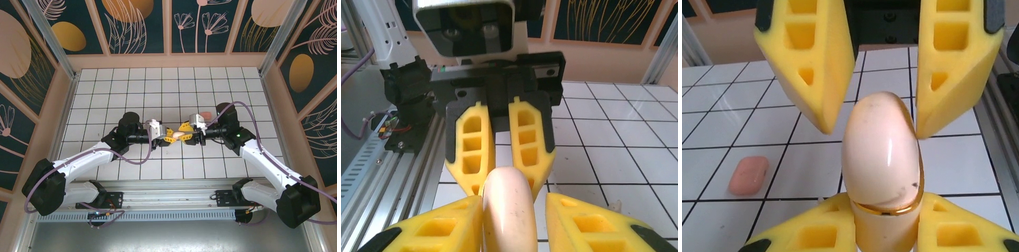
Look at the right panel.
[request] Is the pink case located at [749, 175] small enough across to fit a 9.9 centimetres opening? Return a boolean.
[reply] true
